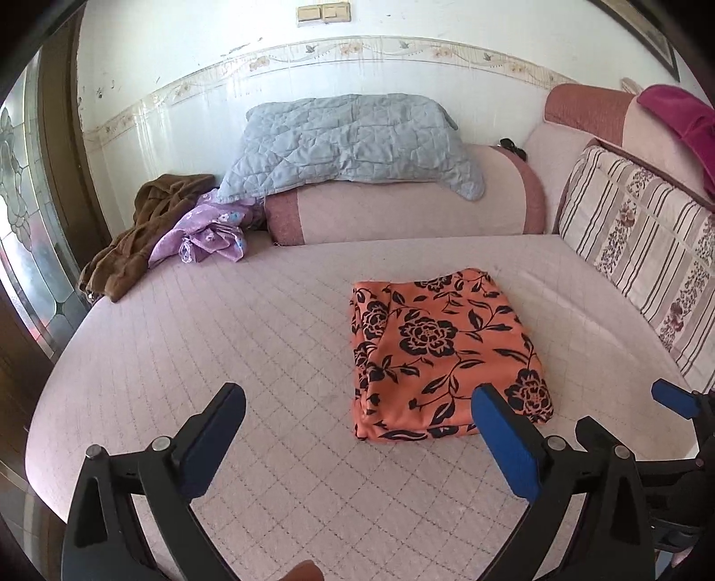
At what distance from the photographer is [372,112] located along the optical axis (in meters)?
0.58

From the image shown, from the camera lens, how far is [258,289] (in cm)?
52.3

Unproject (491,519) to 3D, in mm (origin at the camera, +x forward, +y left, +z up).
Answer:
(196, -142, -223)

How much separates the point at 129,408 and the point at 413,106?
0.90 m

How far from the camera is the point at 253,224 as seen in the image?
66.7 cm

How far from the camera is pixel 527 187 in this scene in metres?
0.66

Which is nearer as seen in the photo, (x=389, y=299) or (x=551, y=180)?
(x=389, y=299)

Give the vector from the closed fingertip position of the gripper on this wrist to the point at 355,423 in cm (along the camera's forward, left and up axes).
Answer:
(15.9, 0.1, -9.6)

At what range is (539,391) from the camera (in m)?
0.25

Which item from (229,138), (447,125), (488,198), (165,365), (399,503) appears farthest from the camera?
(229,138)

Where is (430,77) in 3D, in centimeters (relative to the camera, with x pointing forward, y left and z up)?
(67.0, -25.2, 78.6)

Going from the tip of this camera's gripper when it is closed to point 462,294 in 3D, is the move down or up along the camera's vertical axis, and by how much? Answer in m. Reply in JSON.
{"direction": "up", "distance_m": 0.054}

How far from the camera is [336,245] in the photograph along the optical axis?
2.156 ft

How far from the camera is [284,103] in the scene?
631mm

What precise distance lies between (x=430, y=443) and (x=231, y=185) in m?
0.65

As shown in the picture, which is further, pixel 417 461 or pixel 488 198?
pixel 488 198

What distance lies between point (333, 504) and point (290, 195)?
25.17 inches

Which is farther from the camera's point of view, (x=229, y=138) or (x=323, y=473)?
(x=229, y=138)

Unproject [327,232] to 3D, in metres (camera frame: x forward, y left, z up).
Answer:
(0.681, 0.074, 0.190)

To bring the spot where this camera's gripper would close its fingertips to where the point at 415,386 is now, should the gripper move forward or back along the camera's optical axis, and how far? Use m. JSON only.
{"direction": "forward", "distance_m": 0.139}

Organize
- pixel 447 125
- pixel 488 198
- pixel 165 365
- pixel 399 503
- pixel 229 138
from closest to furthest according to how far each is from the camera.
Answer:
pixel 399 503 < pixel 165 365 < pixel 447 125 < pixel 488 198 < pixel 229 138

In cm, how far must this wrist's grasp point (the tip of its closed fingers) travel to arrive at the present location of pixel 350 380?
23.2

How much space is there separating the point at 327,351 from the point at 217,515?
27.4 cm

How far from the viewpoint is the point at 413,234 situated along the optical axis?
71.5cm

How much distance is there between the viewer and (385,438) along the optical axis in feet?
0.88

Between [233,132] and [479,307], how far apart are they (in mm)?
1057

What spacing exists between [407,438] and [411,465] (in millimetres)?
33
